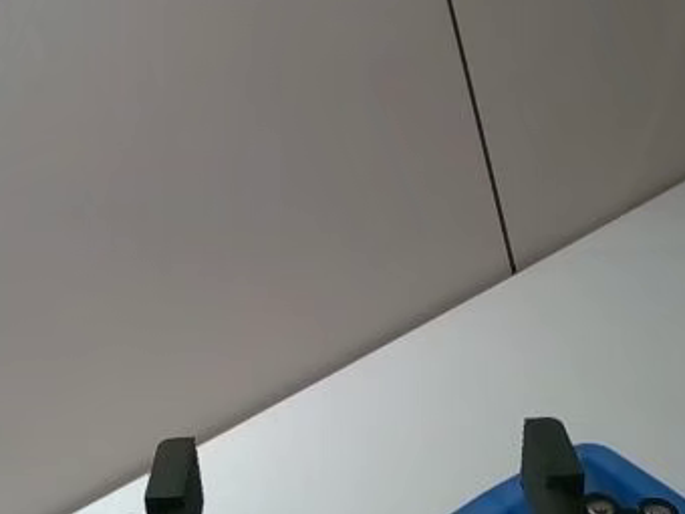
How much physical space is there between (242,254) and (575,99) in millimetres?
313

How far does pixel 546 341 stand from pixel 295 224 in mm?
193

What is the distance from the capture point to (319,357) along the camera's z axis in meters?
0.594

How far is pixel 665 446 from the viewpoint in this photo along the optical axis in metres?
0.442

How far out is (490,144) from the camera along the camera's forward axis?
0.627m

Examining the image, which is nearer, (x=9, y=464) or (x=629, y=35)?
(x=9, y=464)

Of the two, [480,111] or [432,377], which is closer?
[432,377]

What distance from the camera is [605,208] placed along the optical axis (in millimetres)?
704

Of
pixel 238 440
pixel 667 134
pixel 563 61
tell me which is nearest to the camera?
pixel 238 440

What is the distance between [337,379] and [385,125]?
0.614 feet

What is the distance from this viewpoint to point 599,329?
0.563 metres

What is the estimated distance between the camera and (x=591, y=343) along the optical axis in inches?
21.64

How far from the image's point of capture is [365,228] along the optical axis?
58.9 centimetres

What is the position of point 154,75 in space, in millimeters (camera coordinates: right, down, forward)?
(-119, -115, 490)

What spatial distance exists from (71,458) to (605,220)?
47.6 centimetres

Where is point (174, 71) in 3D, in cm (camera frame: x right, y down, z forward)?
(-10.7, -11.8, 49.5)

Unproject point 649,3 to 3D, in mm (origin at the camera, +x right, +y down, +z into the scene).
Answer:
(264, -218, 671)

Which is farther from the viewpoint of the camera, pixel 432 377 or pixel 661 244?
pixel 661 244

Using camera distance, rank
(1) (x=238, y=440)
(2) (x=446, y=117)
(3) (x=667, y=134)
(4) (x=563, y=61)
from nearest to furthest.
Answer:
1. (1) (x=238, y=440)
2. (2) (x=446, y=117)
3. (4) (x=563, y=61)
4. (3) (x=667, y=134)

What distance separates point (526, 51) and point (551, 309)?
203mm

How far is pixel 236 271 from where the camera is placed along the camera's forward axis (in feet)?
1.794

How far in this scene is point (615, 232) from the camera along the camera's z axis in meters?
0.684

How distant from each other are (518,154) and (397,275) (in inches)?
5.63
